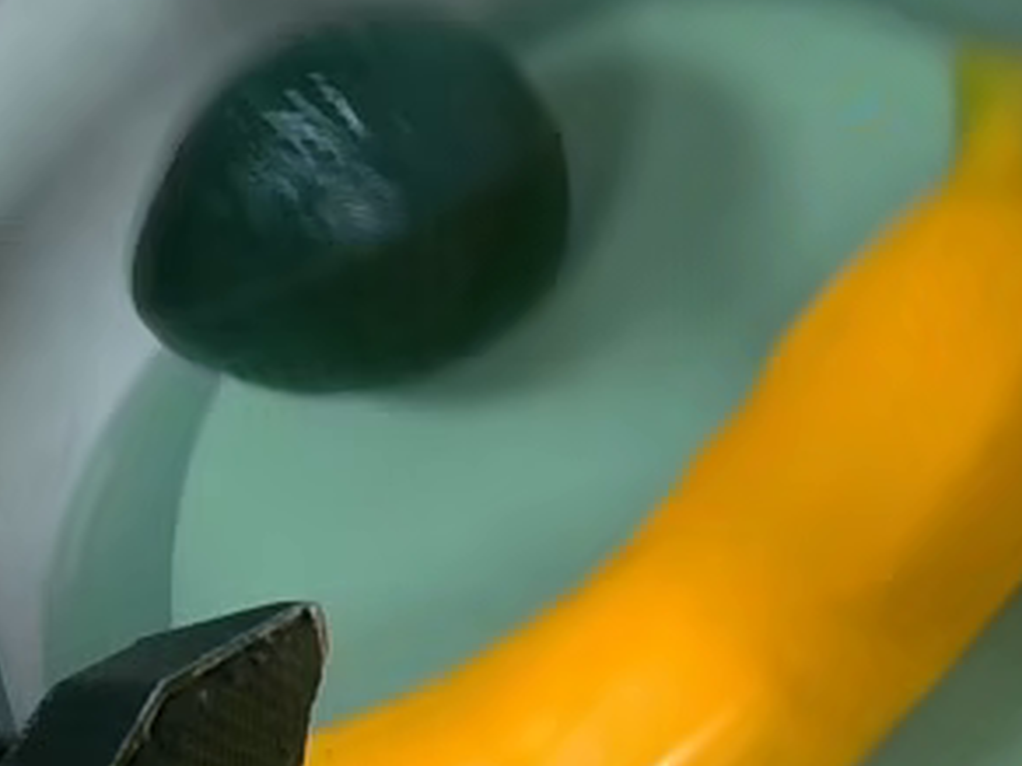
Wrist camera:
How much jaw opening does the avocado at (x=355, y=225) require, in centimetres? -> About 6.6 centimetres
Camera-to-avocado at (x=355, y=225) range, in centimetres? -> About 19.4 centimetres
